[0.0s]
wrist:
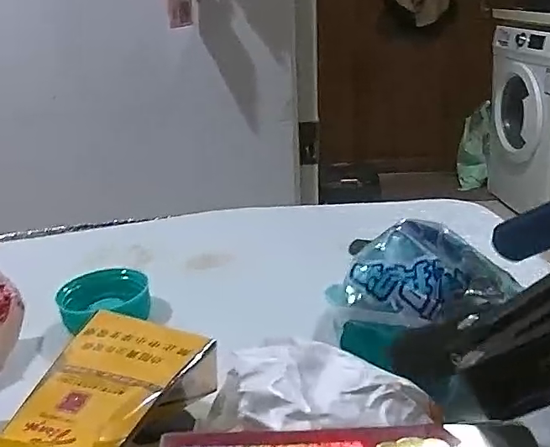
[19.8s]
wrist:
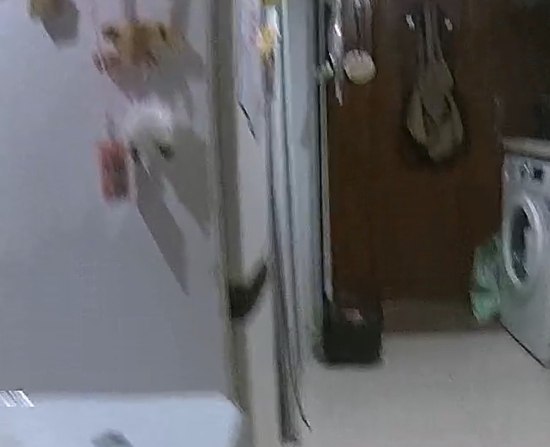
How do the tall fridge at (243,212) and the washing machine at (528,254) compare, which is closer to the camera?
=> the tall fridge
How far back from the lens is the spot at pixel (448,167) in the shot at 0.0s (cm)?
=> around 316.6 centimetres
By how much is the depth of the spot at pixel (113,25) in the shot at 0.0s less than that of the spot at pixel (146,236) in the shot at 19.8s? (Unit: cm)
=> 17.5 centimetres
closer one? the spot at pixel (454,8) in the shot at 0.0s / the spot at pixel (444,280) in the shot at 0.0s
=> the spot at pixel (444,280) in the shot at 0.0s
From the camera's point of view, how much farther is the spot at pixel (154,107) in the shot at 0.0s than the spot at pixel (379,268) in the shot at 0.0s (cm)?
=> around 71.9 centimetres
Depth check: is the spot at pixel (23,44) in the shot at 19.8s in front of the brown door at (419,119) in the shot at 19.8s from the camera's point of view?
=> yes
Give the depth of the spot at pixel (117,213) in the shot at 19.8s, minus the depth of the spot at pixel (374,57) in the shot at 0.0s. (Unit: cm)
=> -189.7 centimetres
